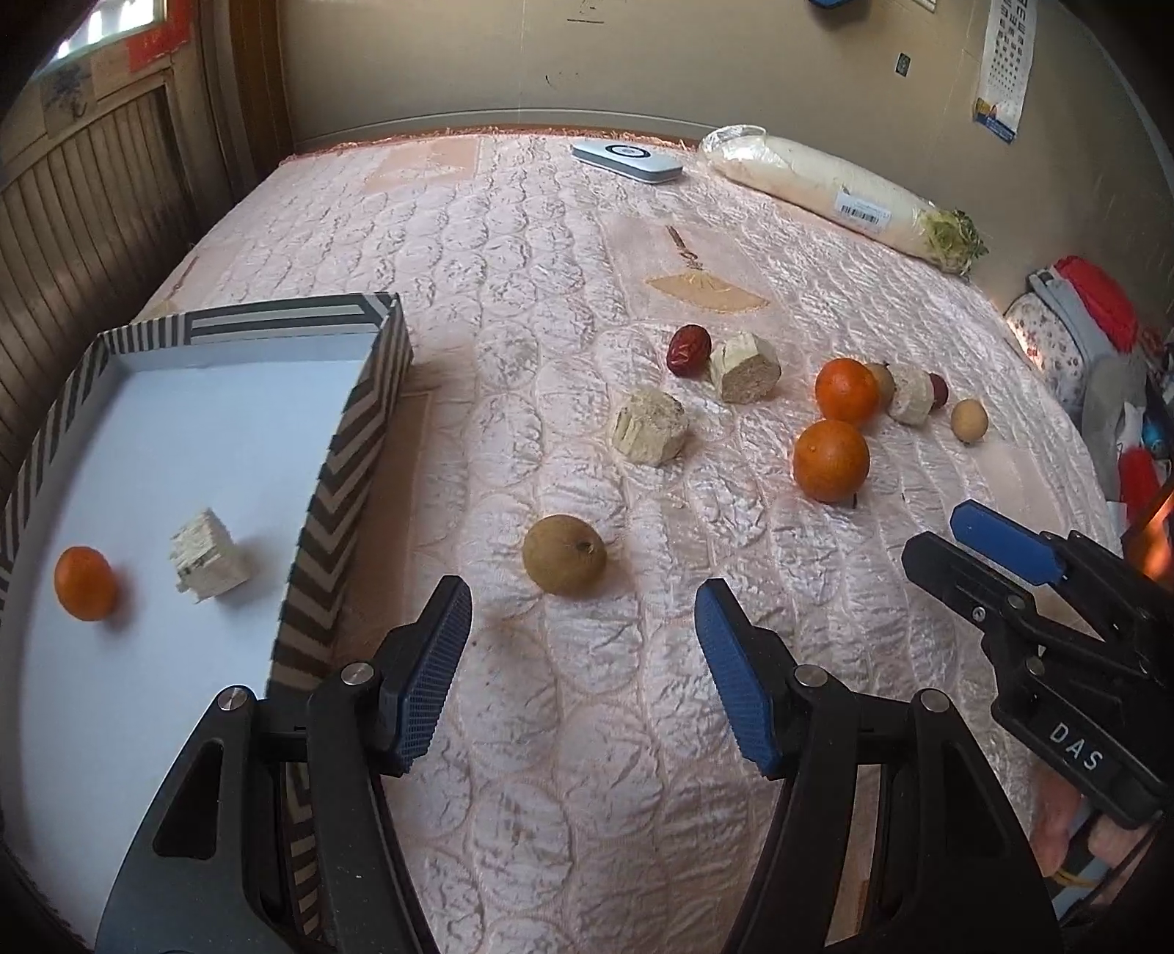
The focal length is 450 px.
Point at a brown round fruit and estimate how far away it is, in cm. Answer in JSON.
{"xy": [564, 555], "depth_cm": 12.7}
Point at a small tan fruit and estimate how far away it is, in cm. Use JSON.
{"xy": [968, 422], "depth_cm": 19.2}
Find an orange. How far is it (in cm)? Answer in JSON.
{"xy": [829, 465], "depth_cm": 15.1}
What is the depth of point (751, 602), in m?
0.14
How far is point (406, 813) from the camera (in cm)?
9.7
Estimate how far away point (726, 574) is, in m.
0.15
